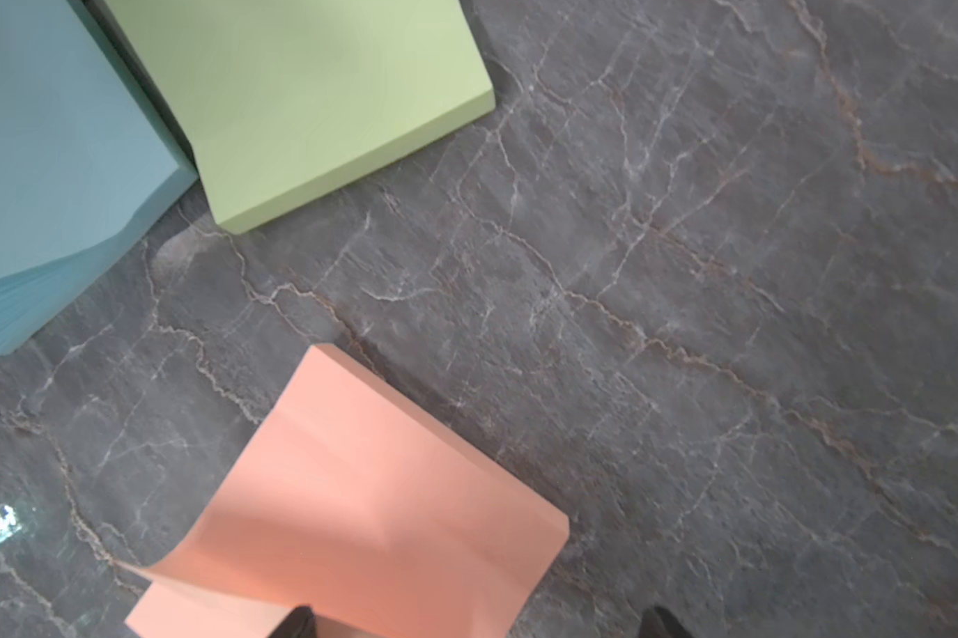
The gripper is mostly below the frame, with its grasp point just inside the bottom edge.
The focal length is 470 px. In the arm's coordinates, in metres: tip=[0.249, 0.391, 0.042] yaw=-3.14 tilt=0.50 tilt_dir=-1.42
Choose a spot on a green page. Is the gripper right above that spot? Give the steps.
Green page: at (315, 67)
Where the gripper would land: (483, 589)
Error right in the image ≈ -0.043 m
Error up in the image ≈ 0.120 m
Image right, in the arm's axes = (cos(yaw), sin(yaw)) = (cos(-3.14), sin(-3.14)) = (-1.000, -0.002)
Image up, in the arm's axes = (-sin(yaw), cos(yaw)) = (0.002, -1.000)
Move = error right × image right + error up × image up = -0.043 × (-1.000, -0.002) + 0.120 × (0.002, -1.000) = (0.043, -0.120) m
Goal = tip + move = (0.249, 0.391) + (0.043, -0.120) = (0.292, 0.271) m
Length of the move = √(0.043² + (-0.120)²) = 0.127 m
Lined up (within 0.02 m)? 0.127 ≥ 0.02, so no
